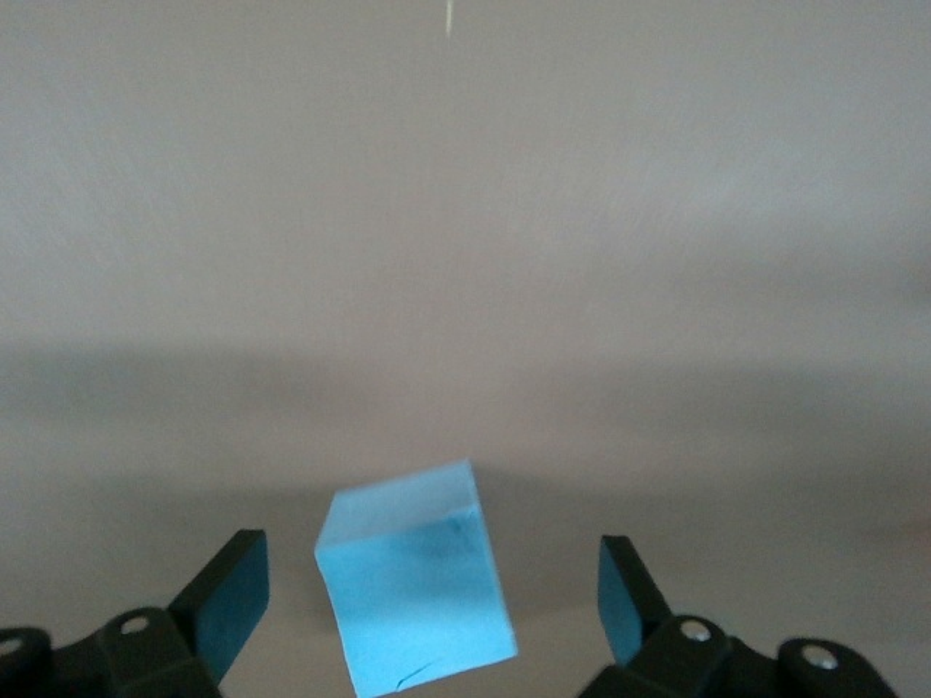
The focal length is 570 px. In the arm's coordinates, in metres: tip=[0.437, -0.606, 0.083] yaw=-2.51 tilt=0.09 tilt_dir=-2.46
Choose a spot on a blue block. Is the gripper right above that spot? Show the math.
Blue block: at (415, 582)
Where the gripper would land: (433, 540)
Offset right in the picture ≈ -0.006 m
Offset up in the picture ≈ -0.014 m
Picture right, in the arm's axes = (cos(yaw), sin(yaw)) = (cos(-2.51), sin(-2.51)) = (-0.807, -0.590)
Picture up, in the arm's axes = (-sin(yaw), cos(yaw)) = (0.590, -0.807)
Move = offset right · picture right + offset up · picture up = -0.006 · (-0.807, -0.590) + (-0.014) · (0.590, -0.807) = (-0.003, 0.015) m
Target = tip + move = (0.437, -0.606) + (-0.003, 0.015) = (0.434, -0.591) m
Length of the move = √((-0.003)² + 0.015²) = 0.015 m
Lined up (within 0.02 m)? 0.015 < 0.02, so yes
